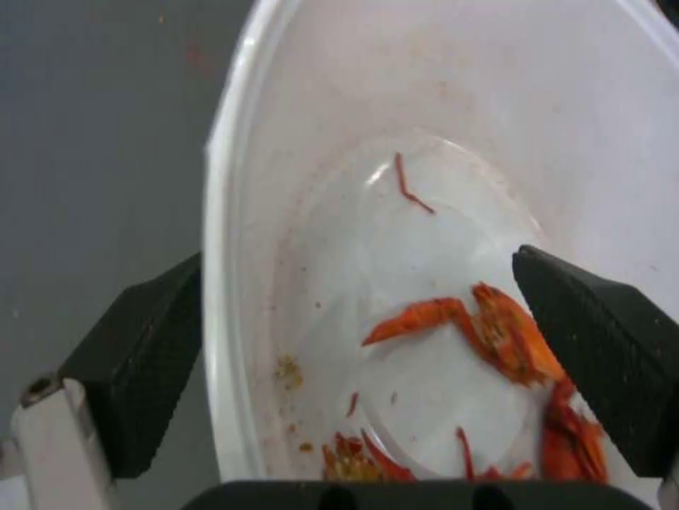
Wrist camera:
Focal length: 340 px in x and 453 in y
How far is the white bowl at (425, 142) from me, looking through this camera? Tell me briefly.
=> Somewhere near 202 millimeters.
Is it the case that point (121, 367) is closer to the camera than point (613, 474)? Yes or no?
=> yes
Let me know the depth of point (146, 217). Tell me briefly.
=> Depth: 152 millimeters.
For the log: distance between point (121, 367) and the white bowl at (425, 142)? Tell me briefly.
=> That's roughly 176 millimeters.
For the log: distance between point (163, 210) and point (613, 474)? Tell me briefly.
=> ~235 millimeters
